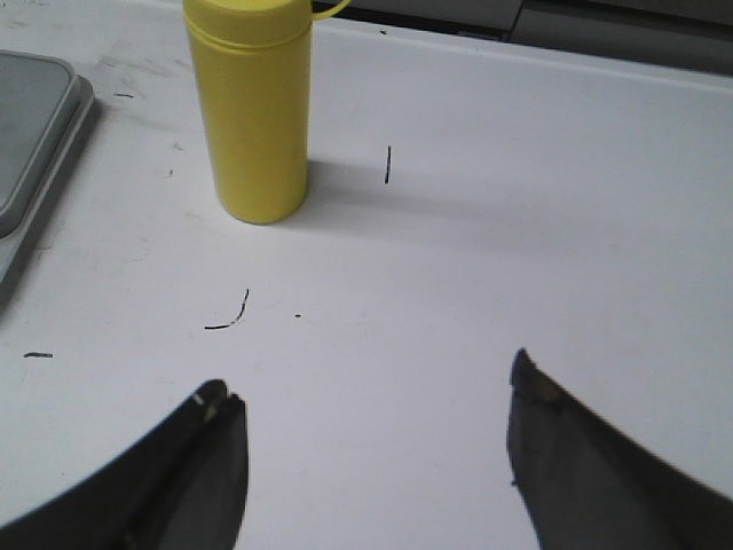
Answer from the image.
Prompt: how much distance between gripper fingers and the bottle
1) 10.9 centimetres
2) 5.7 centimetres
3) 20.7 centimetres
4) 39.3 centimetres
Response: 3

